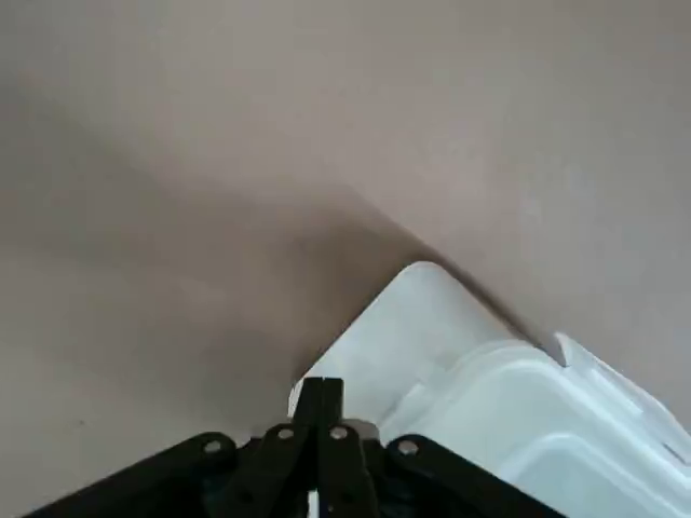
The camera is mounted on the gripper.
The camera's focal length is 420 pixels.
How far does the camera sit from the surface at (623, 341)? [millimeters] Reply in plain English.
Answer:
The camera is 297 millimeters from the surface at (623, 341).
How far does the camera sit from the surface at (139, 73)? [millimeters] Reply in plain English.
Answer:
The camera is 193 millimeters from the surface at (139, 73).
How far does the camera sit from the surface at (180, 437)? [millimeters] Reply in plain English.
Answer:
The camera is 276 millimeters from the surface at (180, 437).
